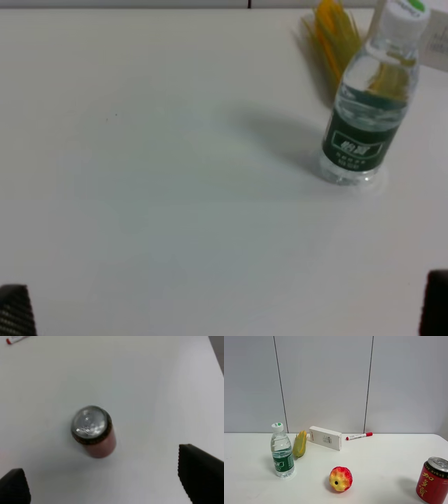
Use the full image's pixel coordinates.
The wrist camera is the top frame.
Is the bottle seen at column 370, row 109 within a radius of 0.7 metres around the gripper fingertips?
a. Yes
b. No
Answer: a
